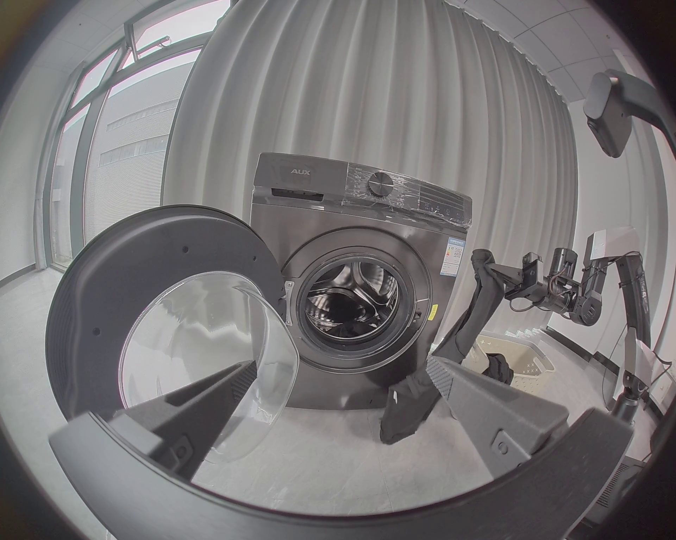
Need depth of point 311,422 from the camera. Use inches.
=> 21.4 in
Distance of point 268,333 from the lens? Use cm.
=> 31.7 cm
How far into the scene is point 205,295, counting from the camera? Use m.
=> 0.204 m
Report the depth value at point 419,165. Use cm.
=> 76.9 cm
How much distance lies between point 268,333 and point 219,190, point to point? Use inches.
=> 29.4 in
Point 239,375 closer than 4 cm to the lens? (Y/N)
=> N
